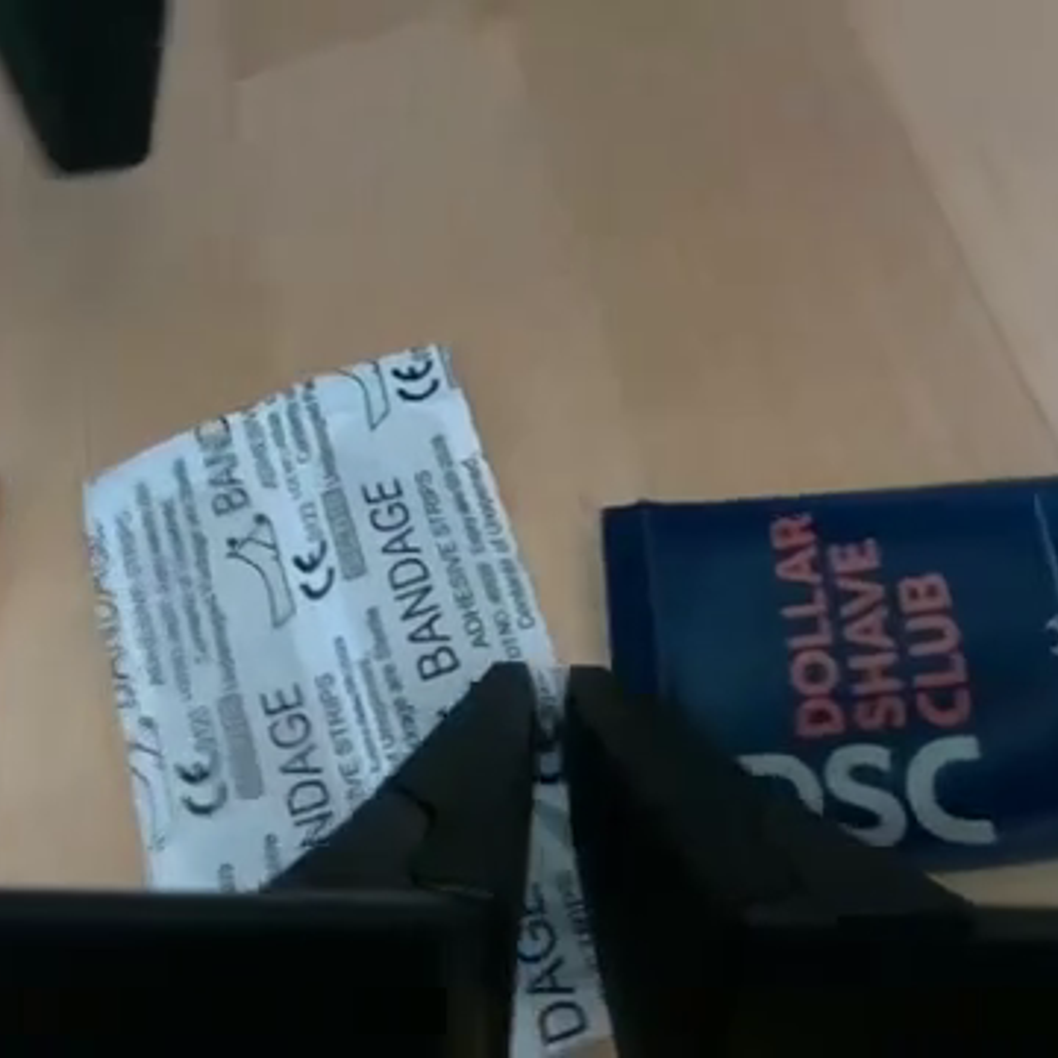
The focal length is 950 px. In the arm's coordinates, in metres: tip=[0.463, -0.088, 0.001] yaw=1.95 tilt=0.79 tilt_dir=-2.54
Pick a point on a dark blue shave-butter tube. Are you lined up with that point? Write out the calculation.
Dark blue shave-butter tube: at (1050, 665)
Where the gripper would land if lowered straight down: (547, 710)
Error right in the image ≈ 0.048 m
Error up in the image ≈ -0.003 m
Image right, in the arm's axes = (cos(yaw), sin(yaw)) = (cos(1.95), sin(1.95)) = (-0.370, 0.929)
Image up, in the arm's axes = (-sin(yaw), cos(yaw)) = (-0.929, -0.370)
Move = error right × image right + error up × image up = 0.048 × (-0.370, 0.929) + (-0.003) × (-0.929, -0.370) = (-0.015, 0.046) m
New position = tip + move = (0.463, -0.088) + (-0.015, 0.046) = (0.448, -0.042) m
Distance to move = √((-0.015)² + 0.046²) = 0.048 m
Lined up (within 0.02 m)? 0.048 ≥ 0.02, so no
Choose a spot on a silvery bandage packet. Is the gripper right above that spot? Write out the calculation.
Silvery bandage packet: at (312, 586)
Where the gripper would land if lowered straight down: (547, 710)
Error right in the image ≈ -0.031 m
Error up in the image ≈ 0.018 m
Image right, in the arm's axes = (cos(yaw), sin(yaw)) = (cos(1.95), sin(1.95)) = (-0.370, 0.929)
Image up, in the arm's axes = (-sin(yaw), cos(yaw)) = (-0.929, -0.370)
Move = error right × image right + error up × image up = -0.031 × (-0.370, 0.929) + 0.018 × (-0.929, -0.370) = (-0.005, -0.035) m
New position = tip + move = (0.463, -0.088) + (-0.005, -0.035) = (0.458, -0.123) m
Distance to move = √((-0.005)² + (-0.035)²) = 0.035 m
Lined up (within 0.02 m)? 0.035 ≥ 0.02, so no
